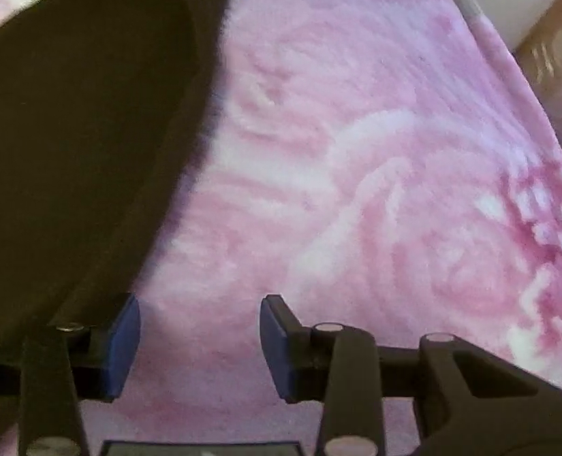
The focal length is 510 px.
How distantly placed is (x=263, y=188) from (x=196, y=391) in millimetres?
80

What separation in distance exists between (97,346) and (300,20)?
202 mm

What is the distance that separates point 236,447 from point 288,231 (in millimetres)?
126

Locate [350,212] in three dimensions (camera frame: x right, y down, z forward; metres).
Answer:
(0.027, -0.006, 0.195)

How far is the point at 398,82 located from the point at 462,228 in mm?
79

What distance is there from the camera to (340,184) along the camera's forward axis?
20.0 cm

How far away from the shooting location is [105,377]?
0.090m

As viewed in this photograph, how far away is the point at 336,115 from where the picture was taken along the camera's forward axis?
215mm

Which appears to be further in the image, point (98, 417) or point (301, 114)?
point (301, 114)

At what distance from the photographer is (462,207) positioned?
208 mm

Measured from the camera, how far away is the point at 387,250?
0.191 metres

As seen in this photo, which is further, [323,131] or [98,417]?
[323,131]

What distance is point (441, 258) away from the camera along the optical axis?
7.65 inches

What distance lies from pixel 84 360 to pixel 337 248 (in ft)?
0.377

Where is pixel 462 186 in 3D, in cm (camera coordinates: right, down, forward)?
(8.1, -1.7, 21.3)

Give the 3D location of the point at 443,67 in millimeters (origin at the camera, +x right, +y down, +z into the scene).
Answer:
(89, -83, 249)

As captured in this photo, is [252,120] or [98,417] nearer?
[98,417]

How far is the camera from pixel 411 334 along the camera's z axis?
0.581 ft

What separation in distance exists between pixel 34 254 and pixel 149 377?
54 millimetres

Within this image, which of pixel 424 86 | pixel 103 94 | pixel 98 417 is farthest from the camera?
pixel 424 86

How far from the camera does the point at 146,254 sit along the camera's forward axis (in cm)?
16.1

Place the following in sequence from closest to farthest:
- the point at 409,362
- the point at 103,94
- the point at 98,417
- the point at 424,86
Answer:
the point at 409,362 < the point at 98,417 < the point at 103,94 < the point at 424,86

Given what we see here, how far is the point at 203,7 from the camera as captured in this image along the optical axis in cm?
21.0
